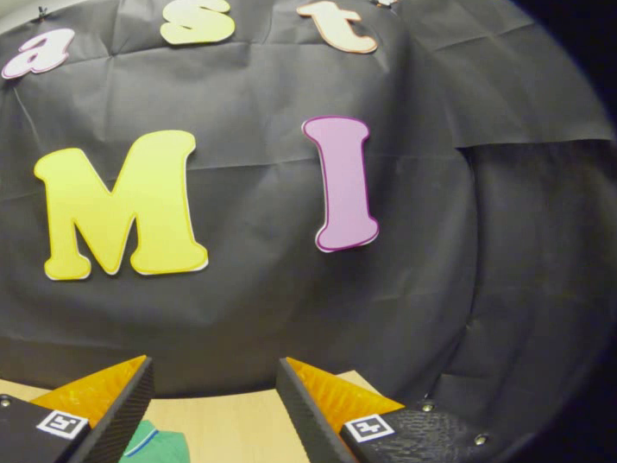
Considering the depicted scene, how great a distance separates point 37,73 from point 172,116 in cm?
43.4

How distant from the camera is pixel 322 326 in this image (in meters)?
0.571

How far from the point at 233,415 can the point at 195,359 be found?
0.159 meters

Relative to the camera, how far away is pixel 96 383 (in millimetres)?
78

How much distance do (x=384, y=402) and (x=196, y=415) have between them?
0.520 metres

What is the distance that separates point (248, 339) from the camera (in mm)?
504

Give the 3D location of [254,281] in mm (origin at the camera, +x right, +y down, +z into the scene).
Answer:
(-98, 105, 499)

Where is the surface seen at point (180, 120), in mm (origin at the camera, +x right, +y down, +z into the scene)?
(-241, -261, 475)

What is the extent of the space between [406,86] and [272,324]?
775mm

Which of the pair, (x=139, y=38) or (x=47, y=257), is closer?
(x=47, y=257)

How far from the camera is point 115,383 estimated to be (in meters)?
0.084

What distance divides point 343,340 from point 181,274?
399 millimetres

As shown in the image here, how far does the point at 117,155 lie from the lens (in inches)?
16.60

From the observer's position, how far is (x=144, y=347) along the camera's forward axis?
42.0 cm

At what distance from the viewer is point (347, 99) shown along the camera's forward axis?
0.592 meters

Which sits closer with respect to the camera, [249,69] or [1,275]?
[1,275]

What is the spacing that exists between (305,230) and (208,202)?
19.4 cm

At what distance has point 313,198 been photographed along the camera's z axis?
21.31 inches

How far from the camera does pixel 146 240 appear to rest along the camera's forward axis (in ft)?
1.418

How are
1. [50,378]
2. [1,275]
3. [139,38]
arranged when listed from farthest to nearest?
[139,38]
[50,378]
[1,275]

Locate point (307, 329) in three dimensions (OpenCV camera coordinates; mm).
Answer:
(9, 233, 557)

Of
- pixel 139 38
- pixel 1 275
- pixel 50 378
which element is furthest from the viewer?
pixel 139 38

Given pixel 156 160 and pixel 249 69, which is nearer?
pixel 156 160
